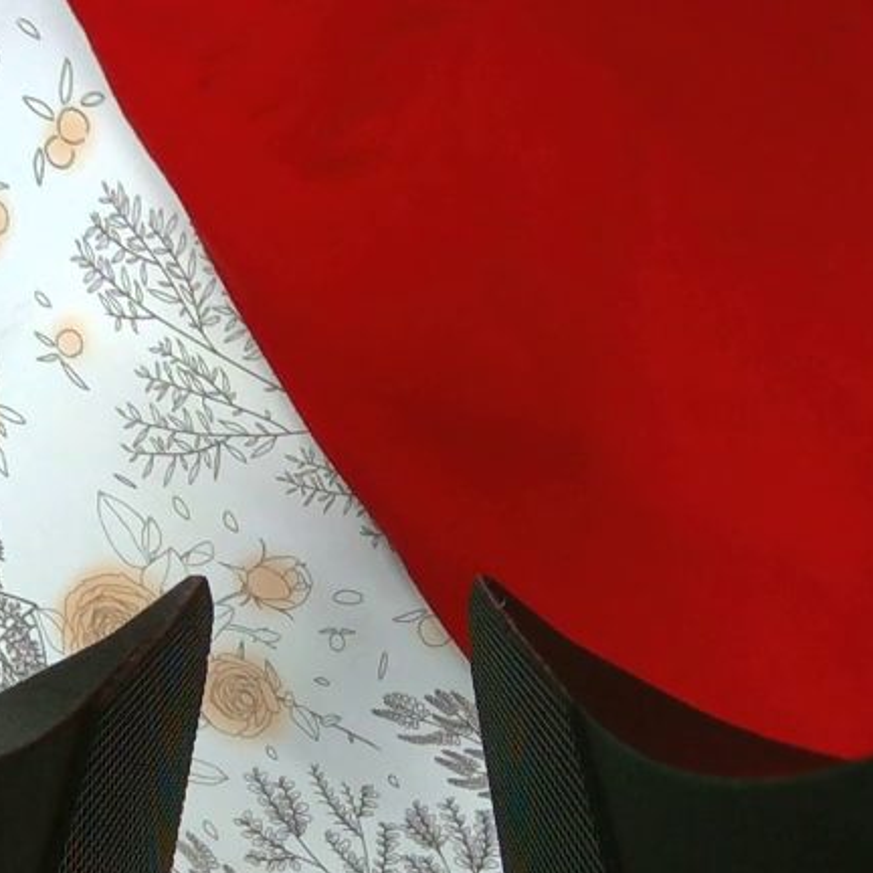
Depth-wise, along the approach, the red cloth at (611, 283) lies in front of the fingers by 3 inches.
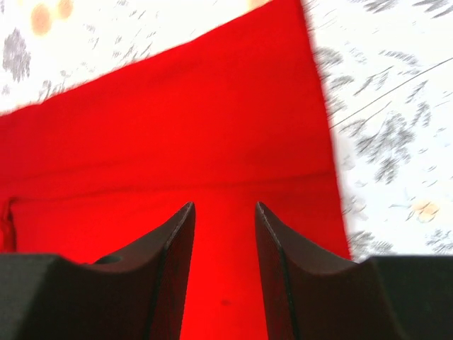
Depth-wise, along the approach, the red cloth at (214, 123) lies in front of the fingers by 4 inches.
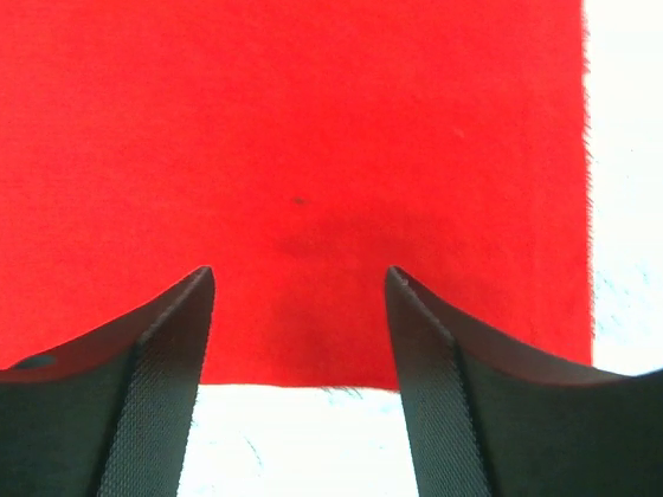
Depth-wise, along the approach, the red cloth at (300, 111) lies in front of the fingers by 3 inches.
